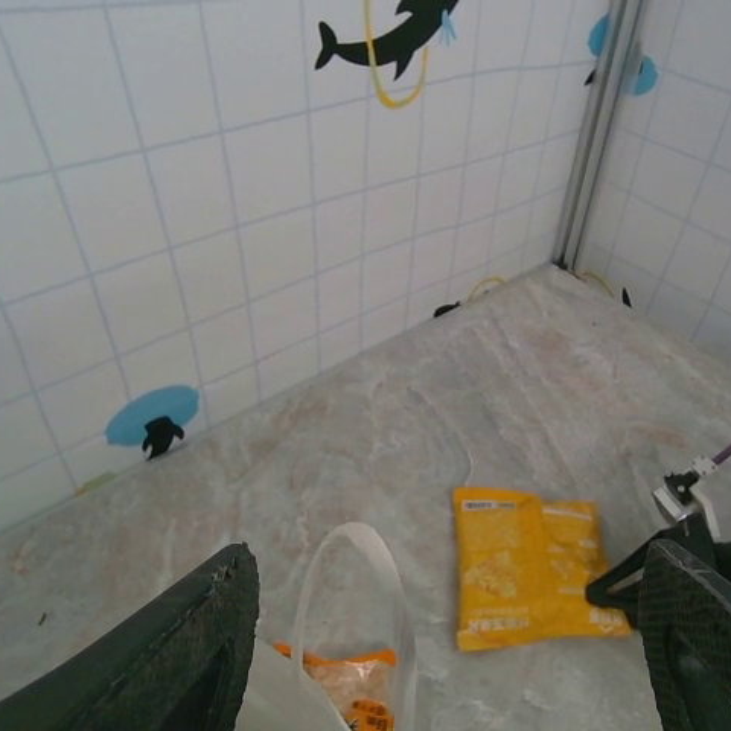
fingertip distance (the yellow-orange snack packet at pixel (532, 555)): 42.1 cm
